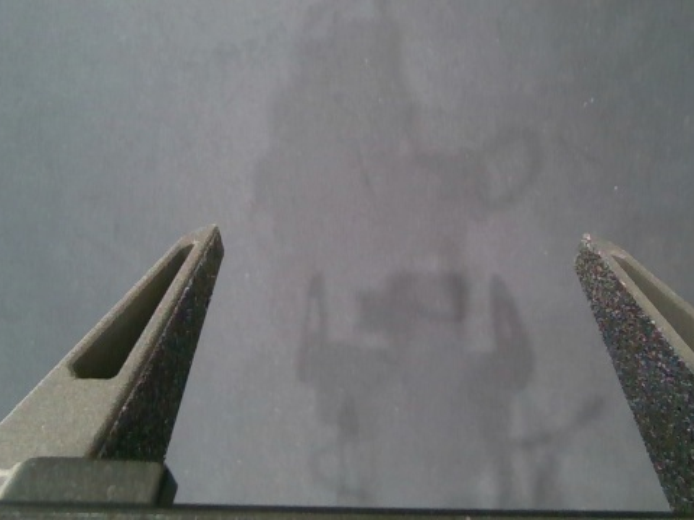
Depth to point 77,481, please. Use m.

around 0.061m

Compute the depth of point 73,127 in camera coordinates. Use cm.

around 29.6cm

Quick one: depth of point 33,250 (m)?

around 0.297m

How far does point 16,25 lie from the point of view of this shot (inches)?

around 11.9in

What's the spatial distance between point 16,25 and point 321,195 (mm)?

around 226mm

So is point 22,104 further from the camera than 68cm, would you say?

no

